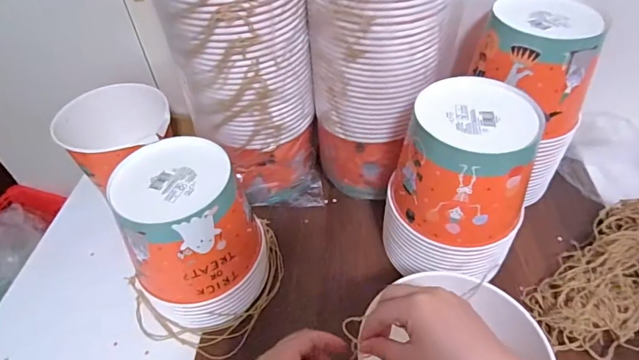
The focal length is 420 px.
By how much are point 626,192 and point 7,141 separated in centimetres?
127.1

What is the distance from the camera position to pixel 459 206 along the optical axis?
1.464 feet

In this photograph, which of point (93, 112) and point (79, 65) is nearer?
point (93, 112)

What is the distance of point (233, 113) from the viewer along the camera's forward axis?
523 millimetres

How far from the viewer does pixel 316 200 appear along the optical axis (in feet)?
2.168

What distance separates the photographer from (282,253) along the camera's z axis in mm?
600

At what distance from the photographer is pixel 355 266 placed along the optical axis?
58.6 cm

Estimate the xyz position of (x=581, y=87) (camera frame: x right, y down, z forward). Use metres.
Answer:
(0.321, -0.113, 0.517)

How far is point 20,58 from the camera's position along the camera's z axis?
3.234ft

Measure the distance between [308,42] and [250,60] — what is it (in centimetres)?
8.4

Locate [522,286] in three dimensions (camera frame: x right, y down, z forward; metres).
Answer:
(0.268, 0.140, 0.556)

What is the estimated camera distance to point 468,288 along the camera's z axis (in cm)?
41.3

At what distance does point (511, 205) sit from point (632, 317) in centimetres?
21.7

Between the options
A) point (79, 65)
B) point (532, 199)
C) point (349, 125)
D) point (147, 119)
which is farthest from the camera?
point (79, 65)

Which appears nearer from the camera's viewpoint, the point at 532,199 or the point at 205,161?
the point at 205,161

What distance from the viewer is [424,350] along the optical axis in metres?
0.315

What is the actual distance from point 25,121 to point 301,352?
3.304ft

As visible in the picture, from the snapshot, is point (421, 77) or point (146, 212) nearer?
point (146, 212)

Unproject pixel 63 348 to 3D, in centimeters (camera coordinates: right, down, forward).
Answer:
(-31.4, 20.7, 51.7)

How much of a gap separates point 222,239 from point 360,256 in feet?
0.714

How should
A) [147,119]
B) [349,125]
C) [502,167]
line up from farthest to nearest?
[147,119], [349,125], [502,167]

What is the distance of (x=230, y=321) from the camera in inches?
20.97

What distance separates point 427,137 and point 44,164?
3.373ft
